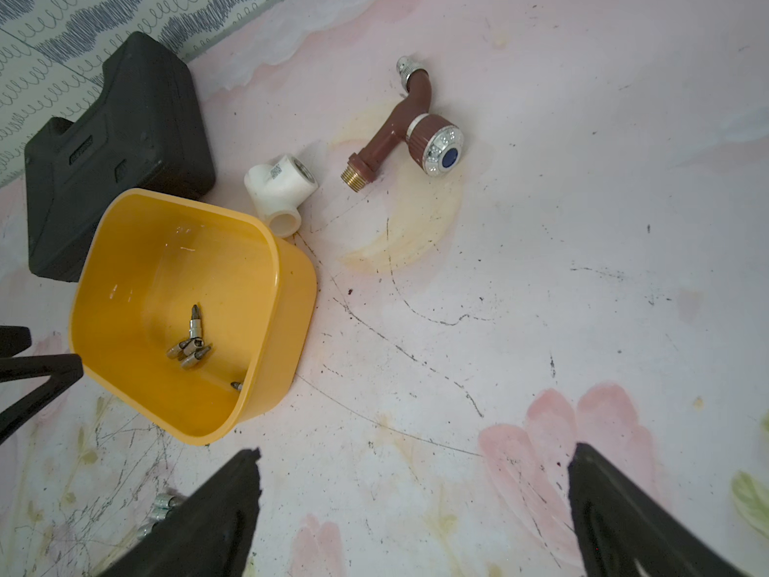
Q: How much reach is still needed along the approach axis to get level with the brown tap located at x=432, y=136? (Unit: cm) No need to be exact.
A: 19 cm
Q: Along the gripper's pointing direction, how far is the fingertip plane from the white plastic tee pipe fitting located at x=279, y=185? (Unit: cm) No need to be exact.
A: 23 cm
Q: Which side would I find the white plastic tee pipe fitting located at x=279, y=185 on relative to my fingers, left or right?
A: left
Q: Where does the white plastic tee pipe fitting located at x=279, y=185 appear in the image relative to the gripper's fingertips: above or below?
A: above
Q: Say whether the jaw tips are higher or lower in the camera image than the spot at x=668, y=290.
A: lower
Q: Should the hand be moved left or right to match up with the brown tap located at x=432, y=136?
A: right
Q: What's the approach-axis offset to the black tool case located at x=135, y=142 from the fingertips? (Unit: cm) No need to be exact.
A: 29 cm
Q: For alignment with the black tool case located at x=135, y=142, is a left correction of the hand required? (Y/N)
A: Y
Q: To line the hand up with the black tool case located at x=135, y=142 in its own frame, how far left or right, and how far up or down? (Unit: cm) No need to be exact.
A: 28 cm left and 5 cm up
